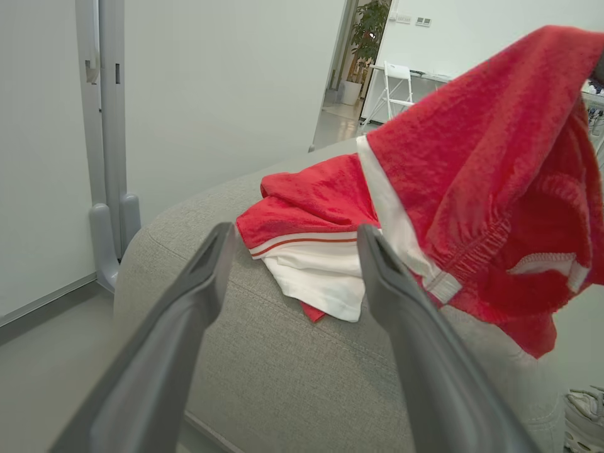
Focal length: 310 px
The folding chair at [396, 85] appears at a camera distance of 3582 millimeters.
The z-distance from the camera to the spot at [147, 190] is 693 millimeters.
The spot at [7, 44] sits 369 millimeters from the camera.
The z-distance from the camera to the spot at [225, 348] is 333 millimeters.
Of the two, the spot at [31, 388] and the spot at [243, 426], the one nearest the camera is the spot at [243, 426].
